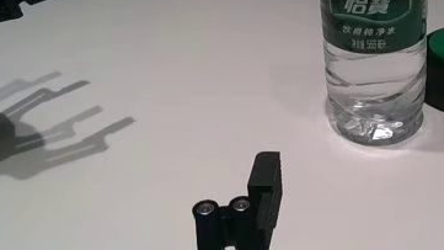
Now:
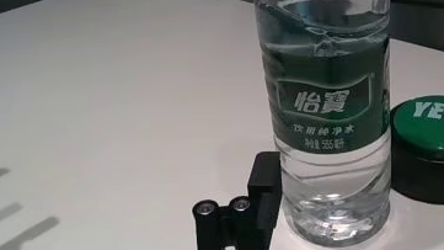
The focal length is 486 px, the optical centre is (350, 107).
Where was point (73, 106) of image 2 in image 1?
[138, 34]
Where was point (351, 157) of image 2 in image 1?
[391, 58]
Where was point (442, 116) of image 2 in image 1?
out of view
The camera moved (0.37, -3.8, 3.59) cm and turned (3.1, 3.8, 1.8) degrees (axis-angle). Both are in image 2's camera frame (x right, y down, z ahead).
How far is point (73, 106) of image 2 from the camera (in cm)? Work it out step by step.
In image 1: (138, 34)
Lens distortion: small
Corrected for the turn = (138, 34) rotated by (-3.1, -3.8, -1.8) degrees = (98, 66)
Shift in y = 66 − 106 = -40 px
Pixels from centre = 66 − 107 = -41 px
Depth = (focal length × move down − pixels from centre × move ahead) ÷ shift = (486 × (-3.8) − (-41) × 3.59) ÷ (-40) = (-1846.8 − (-147.19)) ÷ (-40) = -1699.61 ÷ (-40) = 42.5 cm
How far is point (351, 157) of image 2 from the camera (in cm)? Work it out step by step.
In image 1: (391, 58)
Lens distortion: small
Corrected for the turn = (391, 58) rotated by (-3.1, -3.8, -1.8) degrees = (357, 84)
Shift in y = 84 − 157 = -73 px
Pixels from centre = 84 − 107 = -23 px
Depth = (focal length × move down − pixels from centre × move ahead) ÷ shift = (486 × (-3.8) − (-23) × 3.59) ÷ (-73) = (-1846.8 − (-82.57)) ÷ (-73) = -1764.23 ÷ (-73) = 24.2 cm
